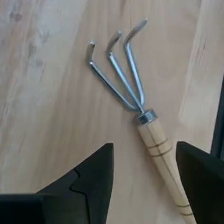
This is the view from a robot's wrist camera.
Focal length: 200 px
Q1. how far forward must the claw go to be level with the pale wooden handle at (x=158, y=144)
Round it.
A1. Roughly 3 cm.

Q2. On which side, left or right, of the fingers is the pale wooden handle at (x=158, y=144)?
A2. The pale wooden handle at (x=158, y=144)? right.

